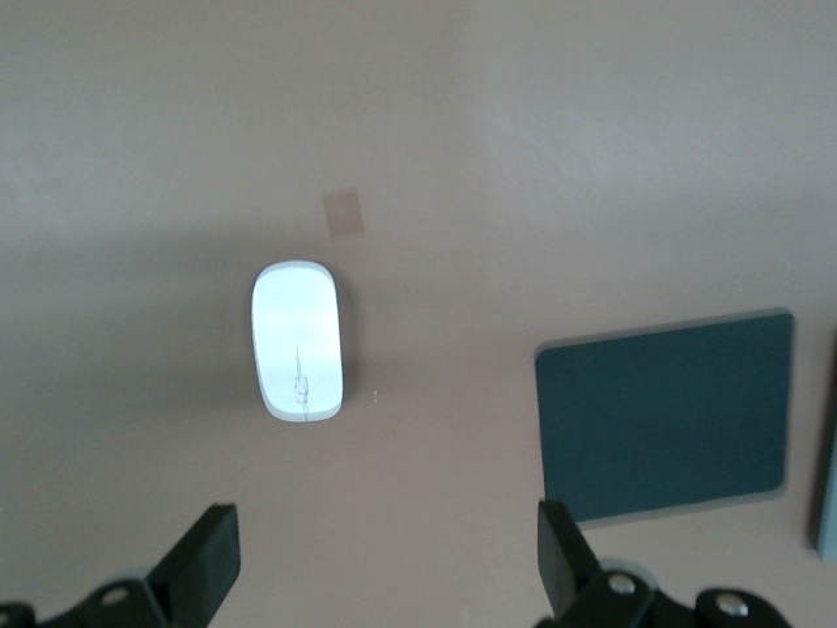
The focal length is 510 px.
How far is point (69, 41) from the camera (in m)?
0.309
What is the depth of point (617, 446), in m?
0.407
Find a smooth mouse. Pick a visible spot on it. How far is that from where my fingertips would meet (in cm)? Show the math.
Where the fingertips would meet: at (390, 511), depth ≈ 16.4 cm
Smooth mouse: at (298, 339), depth ≈ 35.7 cm
Forward = object depth - fingertip depth = 35.7 - 16.4 = 19.3 cm
Right of the fingertips ≈ -7.7 cm
Down from the fingertips ≈ -4.8 cm
Total distance = sqrt(forward^2 + right^2 + down^2) = sqrt(19.3^2 + (-7.7)^2 + (-4.8)^2) = 21.3 cm
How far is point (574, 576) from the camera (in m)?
0.113
